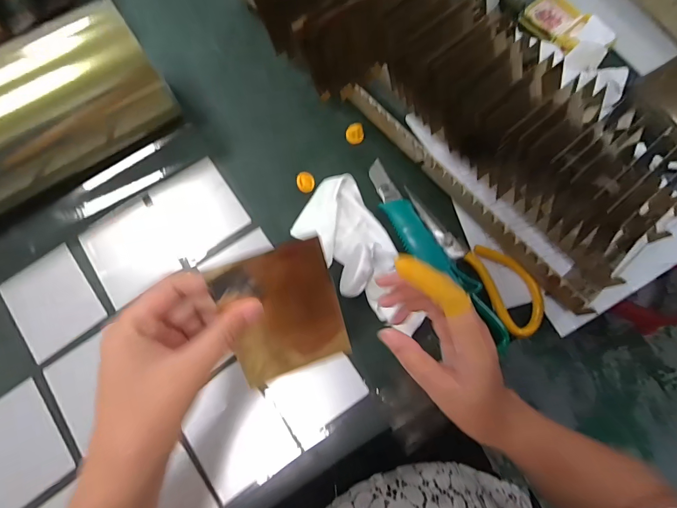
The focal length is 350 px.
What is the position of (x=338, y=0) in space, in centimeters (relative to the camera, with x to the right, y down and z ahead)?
(0.1, -26.1, 35.9)

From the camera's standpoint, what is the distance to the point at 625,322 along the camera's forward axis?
1.01m

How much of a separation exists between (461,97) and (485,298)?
196 millimetres

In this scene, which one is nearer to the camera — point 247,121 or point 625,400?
point 247,121

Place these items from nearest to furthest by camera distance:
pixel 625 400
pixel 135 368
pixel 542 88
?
1. pixel 135 368
2. pixel 542 88
3. pixel 625 400

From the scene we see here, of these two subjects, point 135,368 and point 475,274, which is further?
point 475,274

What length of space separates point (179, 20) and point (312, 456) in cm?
53.9

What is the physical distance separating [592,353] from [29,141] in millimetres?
1291

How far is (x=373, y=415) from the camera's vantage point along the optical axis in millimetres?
339

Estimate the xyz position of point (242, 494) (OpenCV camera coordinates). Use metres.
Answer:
(-0.089, 0.224, 0.326)

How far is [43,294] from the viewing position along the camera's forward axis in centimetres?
37.0

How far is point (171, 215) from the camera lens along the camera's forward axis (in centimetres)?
40.3

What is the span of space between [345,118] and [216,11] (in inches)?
9.18

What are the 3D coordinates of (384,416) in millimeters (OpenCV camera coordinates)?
(44, 157, 338)

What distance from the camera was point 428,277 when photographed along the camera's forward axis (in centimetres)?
23.9

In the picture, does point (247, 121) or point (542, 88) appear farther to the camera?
point (247, 121)

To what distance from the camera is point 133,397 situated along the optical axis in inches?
7.56

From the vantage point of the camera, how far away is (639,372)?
992mm

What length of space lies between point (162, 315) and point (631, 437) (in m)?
1.27

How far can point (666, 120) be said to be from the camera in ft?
1.31

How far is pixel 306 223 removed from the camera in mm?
372

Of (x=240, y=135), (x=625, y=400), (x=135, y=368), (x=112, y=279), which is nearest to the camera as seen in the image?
(x=135, y=368)

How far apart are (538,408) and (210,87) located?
1.15 m
